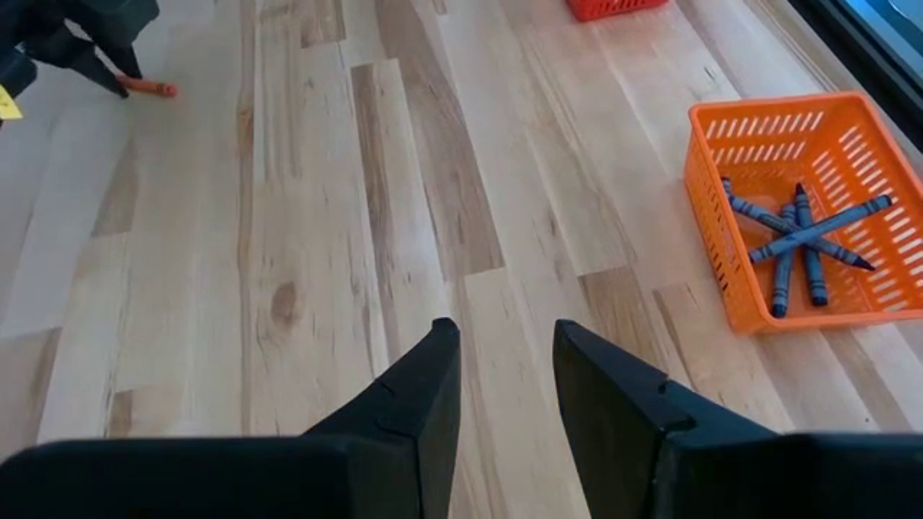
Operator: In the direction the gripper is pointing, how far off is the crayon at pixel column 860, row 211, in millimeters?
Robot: ~176mm
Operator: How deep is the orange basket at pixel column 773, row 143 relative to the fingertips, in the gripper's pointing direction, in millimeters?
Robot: ~234mm
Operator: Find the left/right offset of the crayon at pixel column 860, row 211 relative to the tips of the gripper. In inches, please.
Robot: right: 8.8in
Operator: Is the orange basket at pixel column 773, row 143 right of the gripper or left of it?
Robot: right
